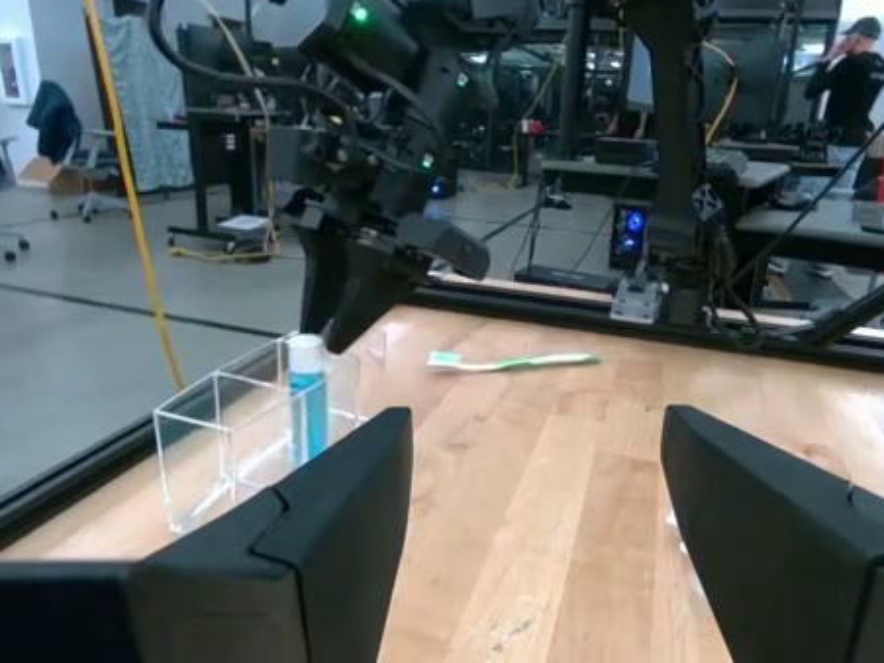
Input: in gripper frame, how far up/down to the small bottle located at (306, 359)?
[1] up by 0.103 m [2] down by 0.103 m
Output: 2
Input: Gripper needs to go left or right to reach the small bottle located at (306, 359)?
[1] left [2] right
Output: 1
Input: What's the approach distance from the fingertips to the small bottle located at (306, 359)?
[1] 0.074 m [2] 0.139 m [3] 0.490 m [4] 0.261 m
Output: 4
